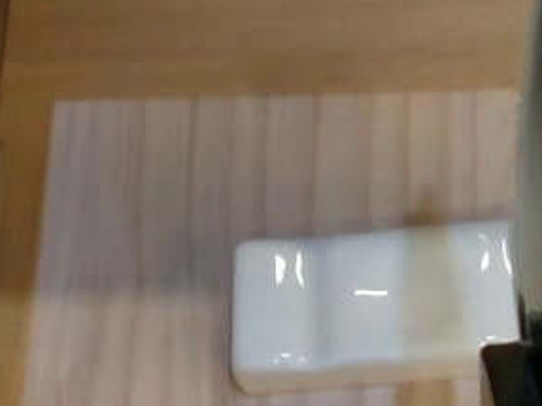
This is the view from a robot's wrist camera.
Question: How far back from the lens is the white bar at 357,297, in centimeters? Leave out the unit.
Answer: 32.3

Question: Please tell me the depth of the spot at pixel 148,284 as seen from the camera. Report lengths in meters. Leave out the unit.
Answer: 0.356

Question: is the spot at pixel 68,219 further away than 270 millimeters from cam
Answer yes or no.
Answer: Yes.

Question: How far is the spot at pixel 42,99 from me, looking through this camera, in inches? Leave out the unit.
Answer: 14.9

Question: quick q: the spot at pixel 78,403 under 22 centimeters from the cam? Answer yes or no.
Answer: No.

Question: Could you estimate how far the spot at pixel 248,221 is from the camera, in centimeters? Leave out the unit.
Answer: 35.6

